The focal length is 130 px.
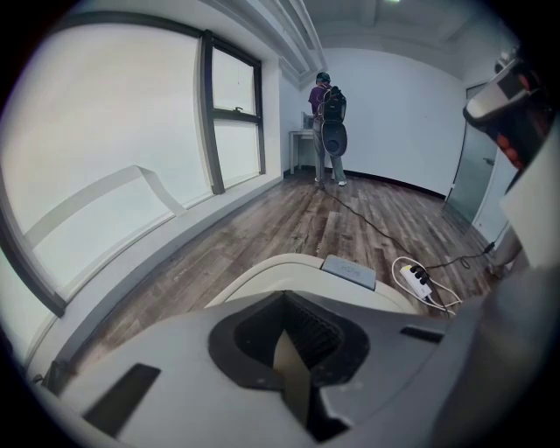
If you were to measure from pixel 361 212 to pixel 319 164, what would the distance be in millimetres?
945

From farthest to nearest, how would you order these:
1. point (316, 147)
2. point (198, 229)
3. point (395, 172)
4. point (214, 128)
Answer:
point (395, 172), point (316, 147), point (214, 128), point (198, 229)

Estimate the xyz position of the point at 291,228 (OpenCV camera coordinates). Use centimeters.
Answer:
(6.9, 3.0, 91.1)

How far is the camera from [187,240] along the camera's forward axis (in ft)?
2.56

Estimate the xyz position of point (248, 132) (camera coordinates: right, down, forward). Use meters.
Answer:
(-0.442, -1.235, 1.526)

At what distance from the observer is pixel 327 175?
2.28 meters

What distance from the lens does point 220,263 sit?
0.65 metres

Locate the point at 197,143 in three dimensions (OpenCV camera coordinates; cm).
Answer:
(-77.2, -73.8, 96.9)

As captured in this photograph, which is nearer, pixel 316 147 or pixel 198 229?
pixel 198 229

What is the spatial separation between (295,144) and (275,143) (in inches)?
28.57

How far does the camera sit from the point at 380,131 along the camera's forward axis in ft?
5.59

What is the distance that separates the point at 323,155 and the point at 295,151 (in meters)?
0.88

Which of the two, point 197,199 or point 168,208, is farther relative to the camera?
point 197,199

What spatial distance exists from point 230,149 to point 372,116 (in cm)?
239.7

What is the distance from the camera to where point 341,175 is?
1.75m

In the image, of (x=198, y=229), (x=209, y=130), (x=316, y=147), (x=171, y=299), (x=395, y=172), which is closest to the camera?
(x=171, y=299)

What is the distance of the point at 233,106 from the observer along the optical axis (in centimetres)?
113.9

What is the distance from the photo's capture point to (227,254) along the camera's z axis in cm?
70.3

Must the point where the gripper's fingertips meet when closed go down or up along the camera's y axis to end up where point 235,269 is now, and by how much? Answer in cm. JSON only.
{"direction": "down", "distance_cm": 17.0}

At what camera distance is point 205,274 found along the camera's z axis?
584 millimetres

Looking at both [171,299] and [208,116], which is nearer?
[171,299]

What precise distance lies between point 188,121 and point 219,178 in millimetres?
610

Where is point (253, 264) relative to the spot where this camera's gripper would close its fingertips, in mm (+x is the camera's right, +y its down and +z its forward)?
(-154, 151, 536)

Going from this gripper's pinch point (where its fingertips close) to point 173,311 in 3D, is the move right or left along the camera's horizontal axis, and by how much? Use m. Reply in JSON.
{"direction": "left", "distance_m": 0.469}

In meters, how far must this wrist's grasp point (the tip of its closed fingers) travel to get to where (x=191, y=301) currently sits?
0.60

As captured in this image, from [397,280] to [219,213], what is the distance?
1263mm

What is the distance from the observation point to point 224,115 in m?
1.06
